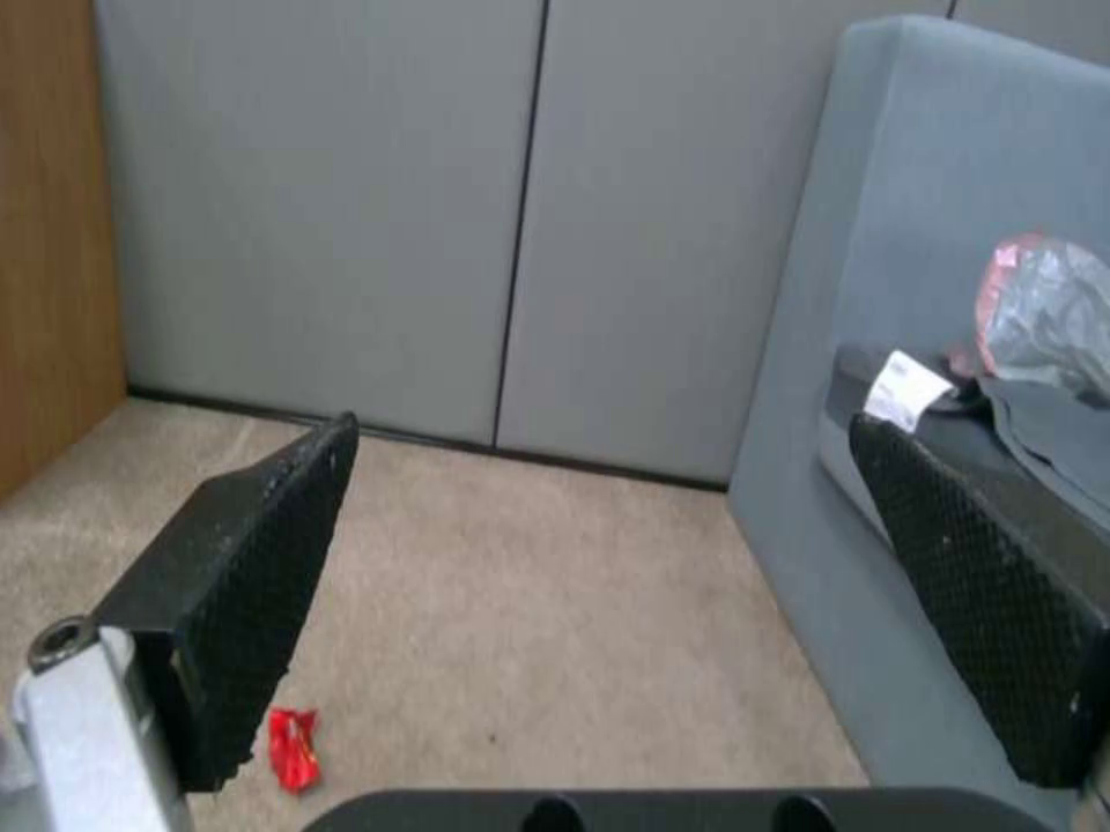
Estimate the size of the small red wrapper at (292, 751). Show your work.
Physical span ≈ 3.9 cm
Edges: (269, 751), (312, 751)
Apparent span = 312 − 269 = 43 px
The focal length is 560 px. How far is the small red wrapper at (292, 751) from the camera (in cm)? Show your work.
Depth = focal length × physical span / apparent span = 560 × 3.9 / 43 = 50.8 cm
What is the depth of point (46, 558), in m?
0.600
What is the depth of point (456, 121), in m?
0.814
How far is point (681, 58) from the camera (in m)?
0.814
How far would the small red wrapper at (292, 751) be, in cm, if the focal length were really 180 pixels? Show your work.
Depth = focal length × physical span / apparent span = 180 × 3.9 / 43 = 16.3 cm
